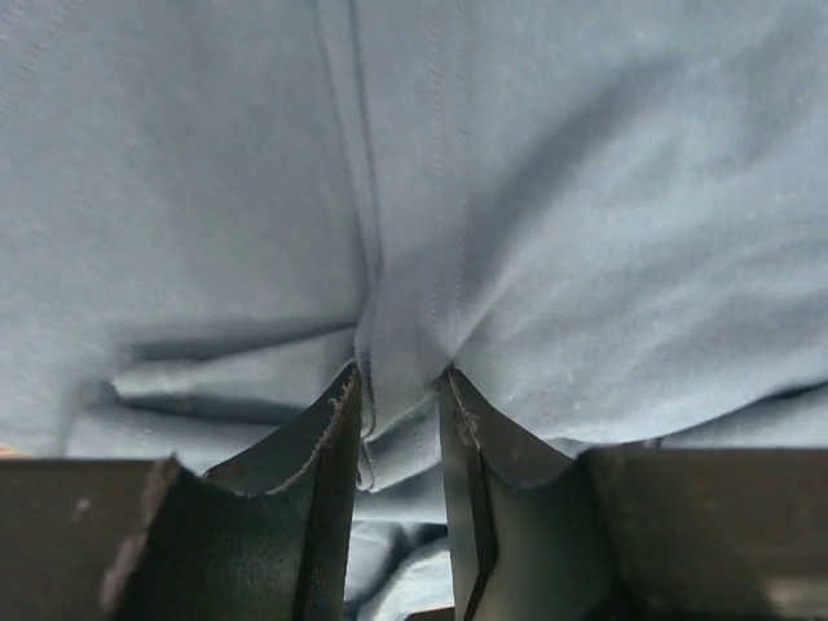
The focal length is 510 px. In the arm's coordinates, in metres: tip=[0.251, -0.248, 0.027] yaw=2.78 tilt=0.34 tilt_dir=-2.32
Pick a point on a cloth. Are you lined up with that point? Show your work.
Cloth: at (559, 199)
Where the gripper would land: (403, 375)
Gap right in the image ≈ 0.038 m
Gap up in the image ≈ 0.053 m
Image right, in the arm's axes = (cos(yaw), sin(yaw)) = (cos(2.78), sin(2.78)) = (-0.935, 0.354)
Image up, in the arm's axes = (-sin(yaw), cos(yaw)) = (-0.354, -0.935)
Move = gap right × image right + gap up × image up = 0.038 × (-0.935, 0.354) + 0.053 × (-0.354, -0.935) = (-0.054, -0.036) m
Goal = tip + move = (0.251, -0.248) + (-0.054, -0.036) = (0.197, -0.284) m
Length of the move = √((-0.054)² + (-0.036)²) = 0.065 m
Lined up (within 0.02 m)? 0.065 ≥ 0.02, so no
